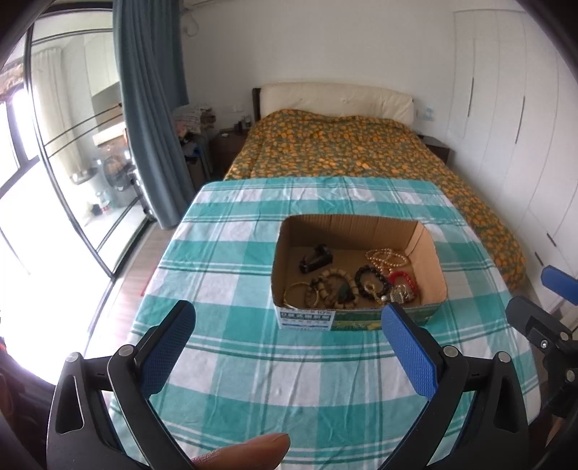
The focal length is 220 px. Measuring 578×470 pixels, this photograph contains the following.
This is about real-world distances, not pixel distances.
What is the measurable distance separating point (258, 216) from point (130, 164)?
1.814 metres

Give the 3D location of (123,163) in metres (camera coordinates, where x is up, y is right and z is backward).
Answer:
(0.732, -1.589, -1.645)

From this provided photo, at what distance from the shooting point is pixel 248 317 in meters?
0.386

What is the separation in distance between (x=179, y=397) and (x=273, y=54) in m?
2.626

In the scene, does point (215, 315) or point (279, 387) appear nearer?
point (279, 387)

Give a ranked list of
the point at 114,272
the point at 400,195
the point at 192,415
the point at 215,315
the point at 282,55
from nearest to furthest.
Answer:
the point at 192,415 < the point at 215,315 < the point at 400,195 < the point at 114,272 < the point at 282,55

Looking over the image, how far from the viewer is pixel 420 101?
6.240ft

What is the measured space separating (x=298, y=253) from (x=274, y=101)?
2061mm

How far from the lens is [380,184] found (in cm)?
71.5

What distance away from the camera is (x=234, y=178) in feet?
4.469

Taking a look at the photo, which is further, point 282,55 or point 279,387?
point 282,55

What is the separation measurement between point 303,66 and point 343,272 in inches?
91.21

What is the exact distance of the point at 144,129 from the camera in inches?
49.85

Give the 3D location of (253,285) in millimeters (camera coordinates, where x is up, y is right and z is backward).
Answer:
(-92, -67, -440)

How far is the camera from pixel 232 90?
2.007 metres

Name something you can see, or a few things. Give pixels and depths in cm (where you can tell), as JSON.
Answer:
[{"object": "orange patterned cover", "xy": [343, 145], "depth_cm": 176.0}, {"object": "open cardboard box", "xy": [426, 253], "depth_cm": 38.5}, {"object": "dark clip", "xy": [315, 259], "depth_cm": 43.9}, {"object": "pearl strand", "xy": [387, 257]}, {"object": "black bead bracelet", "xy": [372, 280]}, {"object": "red bead bracelet", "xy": [403, 280]}]

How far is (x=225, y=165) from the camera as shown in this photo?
239.5 centimetres

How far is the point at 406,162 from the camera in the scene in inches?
60.26
